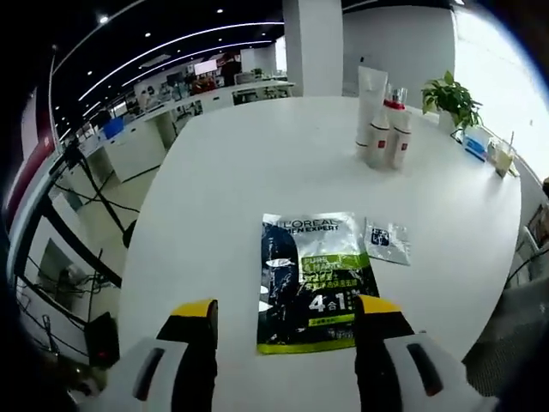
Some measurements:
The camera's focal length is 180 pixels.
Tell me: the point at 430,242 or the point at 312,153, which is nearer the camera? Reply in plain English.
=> Out of the point at 430,242 and the point at 312,153, closest to the camera is the point at 430,242.
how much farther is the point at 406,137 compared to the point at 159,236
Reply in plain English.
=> The depth of the point at 406,137 exceeds that of the point at 159,236 by 4.0 centimeters.
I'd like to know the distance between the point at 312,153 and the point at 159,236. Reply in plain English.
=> A string stretched from the point at 312,153 to the point at 159,236 would measure 31.1 centimeters.
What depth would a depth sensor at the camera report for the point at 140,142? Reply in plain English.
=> The point at 140,142 has a depth from the camera of 172.3 centimeters.
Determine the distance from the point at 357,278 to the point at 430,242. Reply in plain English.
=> Taking depth into account, the point at 357,278 and the point at 430,242 are 12.7 centimeters apart.
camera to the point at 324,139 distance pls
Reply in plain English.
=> The point at 324,139 has a depth from the camera of 39.7 centimeters.
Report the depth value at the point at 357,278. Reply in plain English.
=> In this image, the depth of the point at 357,278 is roughly 16.1 centimeters.
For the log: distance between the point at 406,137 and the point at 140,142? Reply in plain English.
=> Straight-line distance, the point at 406,137 to the point at 140,142: 275.1 centimeters.
